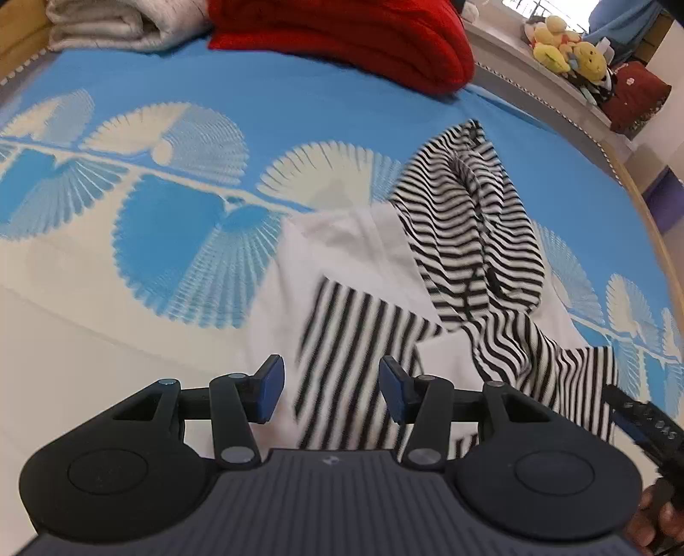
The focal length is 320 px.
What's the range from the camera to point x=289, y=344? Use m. around 0.274 m
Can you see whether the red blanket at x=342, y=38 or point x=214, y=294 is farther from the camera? the red blanket at x=342, y=38
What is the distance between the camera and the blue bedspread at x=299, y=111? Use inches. around 17.4 in
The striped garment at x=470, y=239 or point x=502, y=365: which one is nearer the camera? point x=502, y=365
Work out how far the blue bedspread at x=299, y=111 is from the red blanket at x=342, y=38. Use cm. around 24.3 cm
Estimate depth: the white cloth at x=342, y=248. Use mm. around 326 mm
